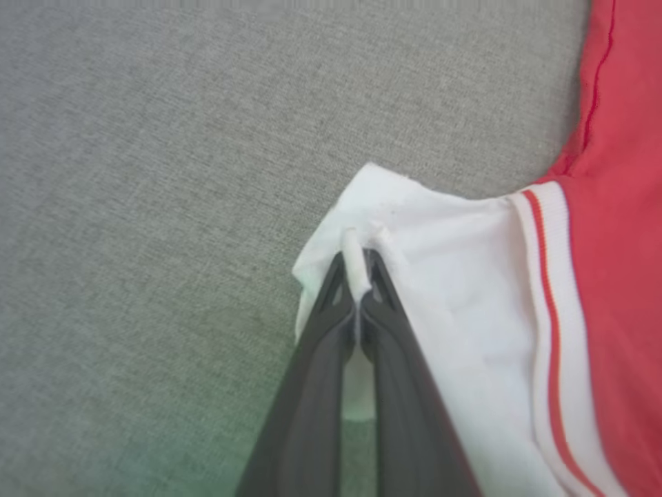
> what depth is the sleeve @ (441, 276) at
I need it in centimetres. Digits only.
11.1
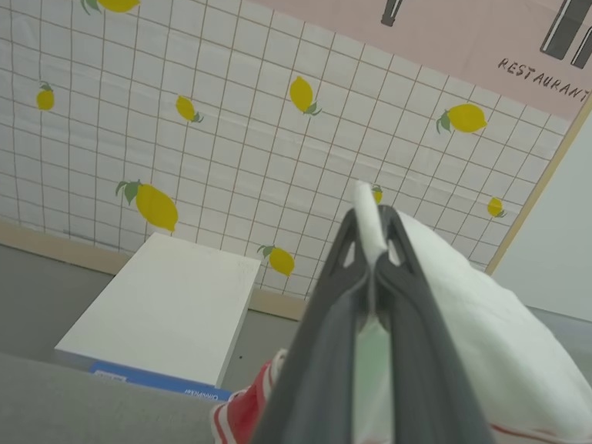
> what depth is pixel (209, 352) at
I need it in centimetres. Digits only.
62.2
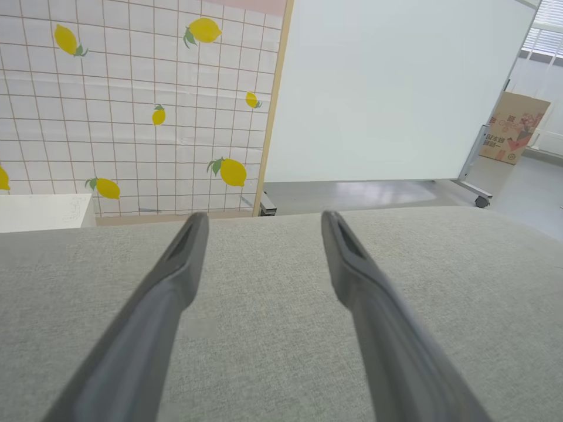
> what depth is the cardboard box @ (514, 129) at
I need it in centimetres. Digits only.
239.3
